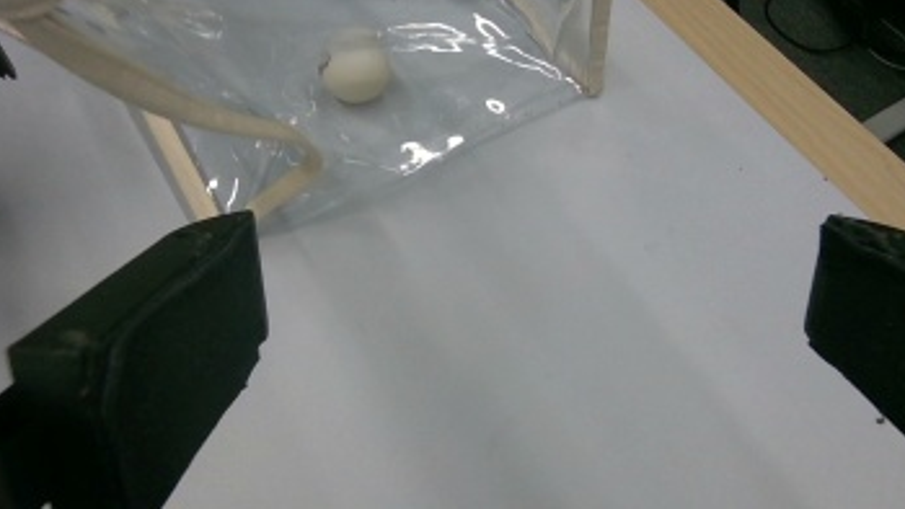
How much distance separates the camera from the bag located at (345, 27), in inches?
Around 14.4 inches
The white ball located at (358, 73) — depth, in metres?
Around 0.332 metres
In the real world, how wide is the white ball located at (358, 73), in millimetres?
Around 40 millimetres
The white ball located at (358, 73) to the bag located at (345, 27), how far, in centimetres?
Around 5.2 centimetres
